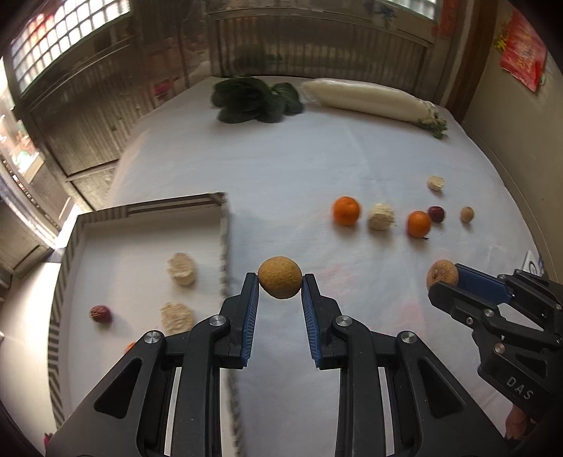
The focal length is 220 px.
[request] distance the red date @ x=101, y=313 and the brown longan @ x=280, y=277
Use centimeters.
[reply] 20.1 centimetres
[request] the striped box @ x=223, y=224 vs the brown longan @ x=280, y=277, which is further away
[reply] the striped box
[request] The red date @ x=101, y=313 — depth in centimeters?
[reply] 15.7 centimetres
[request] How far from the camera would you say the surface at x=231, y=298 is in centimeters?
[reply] 9.8 centimetres
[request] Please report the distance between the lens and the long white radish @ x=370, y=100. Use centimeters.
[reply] 35.1 centimetres
